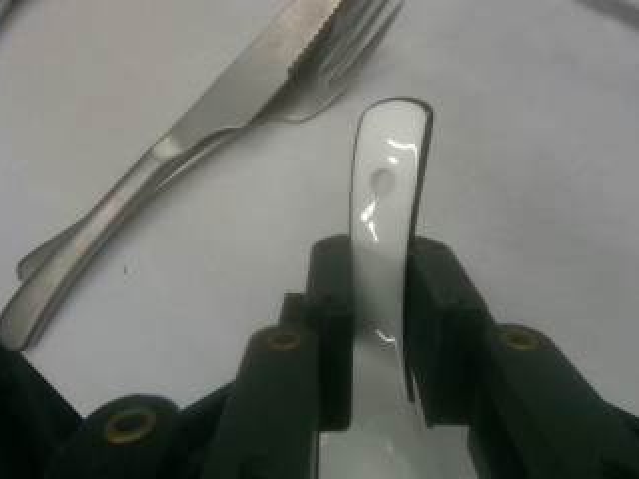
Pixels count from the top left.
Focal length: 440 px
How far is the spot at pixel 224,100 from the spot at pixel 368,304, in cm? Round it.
Roughly 11 cm
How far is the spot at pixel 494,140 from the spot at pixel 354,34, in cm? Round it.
Roughly 7 cm
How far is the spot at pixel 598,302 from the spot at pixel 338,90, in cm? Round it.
Roughly 12 cm
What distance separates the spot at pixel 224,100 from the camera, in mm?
Roughly 167 mm
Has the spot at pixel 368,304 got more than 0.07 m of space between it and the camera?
Yes
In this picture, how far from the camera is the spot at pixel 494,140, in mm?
Roughly 154 mm
